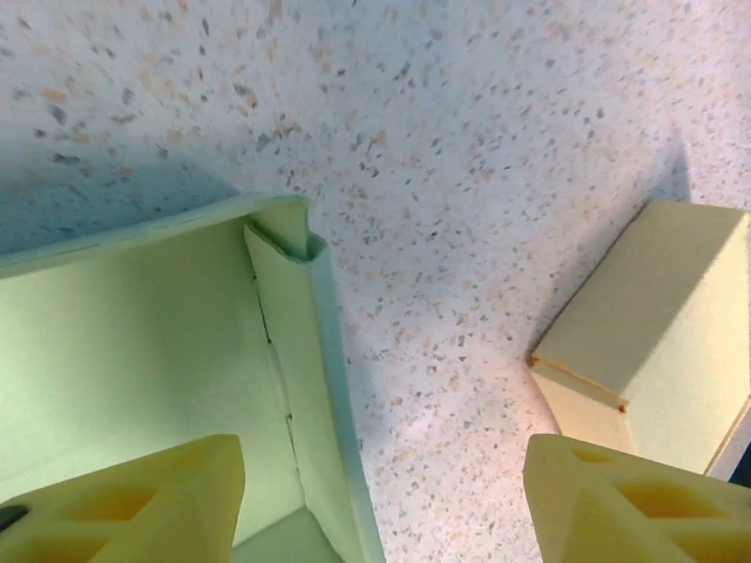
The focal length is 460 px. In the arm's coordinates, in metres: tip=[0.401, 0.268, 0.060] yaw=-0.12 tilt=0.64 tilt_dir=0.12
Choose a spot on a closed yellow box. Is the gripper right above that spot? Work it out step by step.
Closed yellow box: pixel (656, 340)
Spot straight below the gripper: (311, 392)
Gap right in the picture ≈ 0.130 m
Gap up in the picture ≈ -0.012 m (as if seen from straight overhead; perspective puts the point's pixel above the landing spot)
Picture right, in the arm's axes = (cos(yaw), sin(yaw)) = (cos(-0.12), sin(-0.12)) = (0.993, -0.120)
Picture up, in the arm's axes = (-sin(yaw), cos(yaw)) = (0.120, 0.993)
Move = gap right · picture right + gap up · picture up = 0.130 · (0.993, -0.120) + (-0.012) · (0.120, 0.993) = (0.128, -0.028) m
Goal = tip + move = (0.401, 0.268) + (0.128, -0.028) = (0.529, 0.240) m
Length of the move = √(0.128² + (-0.028)²) = 0.131 m
Lined up (within 0.02 m)? 0.131 ≥ 0.02, so no
